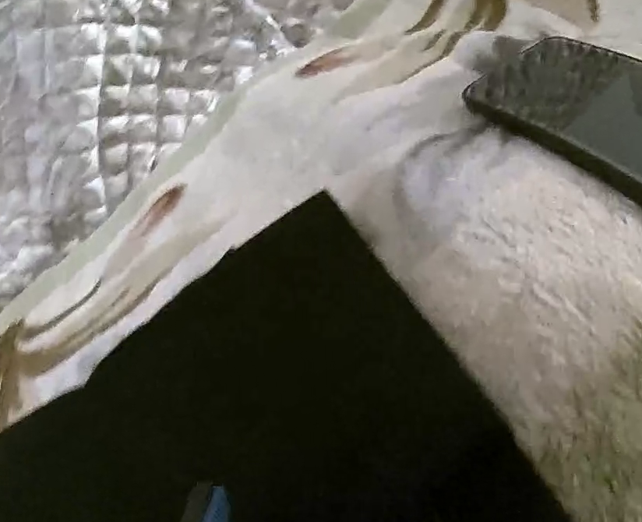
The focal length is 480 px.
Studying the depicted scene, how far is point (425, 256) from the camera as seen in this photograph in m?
0.176

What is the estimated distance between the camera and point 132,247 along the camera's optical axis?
0.358 meters

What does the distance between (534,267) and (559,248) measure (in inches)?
0.42

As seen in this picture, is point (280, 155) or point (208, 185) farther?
point (208, 185)

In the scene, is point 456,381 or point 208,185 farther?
point 208,185

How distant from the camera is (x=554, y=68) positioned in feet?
0.661

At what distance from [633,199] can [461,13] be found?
258 millimetres

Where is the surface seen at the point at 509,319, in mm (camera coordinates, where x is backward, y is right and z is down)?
(-137, 57, 16)

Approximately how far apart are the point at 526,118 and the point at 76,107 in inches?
16.33

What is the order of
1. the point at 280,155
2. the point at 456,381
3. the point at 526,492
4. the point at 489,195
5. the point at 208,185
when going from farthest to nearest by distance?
the point at 208,185
the point at 280,155
the point at 489,195
the point at 456,381
the point at 526,492

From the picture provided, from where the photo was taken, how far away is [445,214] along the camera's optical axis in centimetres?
18.0

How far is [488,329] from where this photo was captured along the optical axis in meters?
0.139

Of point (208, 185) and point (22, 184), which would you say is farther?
point (22, 184)

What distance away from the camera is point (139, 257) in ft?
1.100

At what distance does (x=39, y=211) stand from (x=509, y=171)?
1.570 ft

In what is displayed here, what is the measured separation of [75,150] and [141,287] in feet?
0.794

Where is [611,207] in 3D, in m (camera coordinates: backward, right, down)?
(-0.141, 0.097, -0.023)

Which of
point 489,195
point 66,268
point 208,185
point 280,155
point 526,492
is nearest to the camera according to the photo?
point 526,492

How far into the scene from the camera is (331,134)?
277 mm

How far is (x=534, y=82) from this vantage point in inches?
7.97

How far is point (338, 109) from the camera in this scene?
0.949 ft

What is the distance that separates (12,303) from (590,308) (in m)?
0.525

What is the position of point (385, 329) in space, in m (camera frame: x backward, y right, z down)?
(-0.157, 0.021, 0.023)
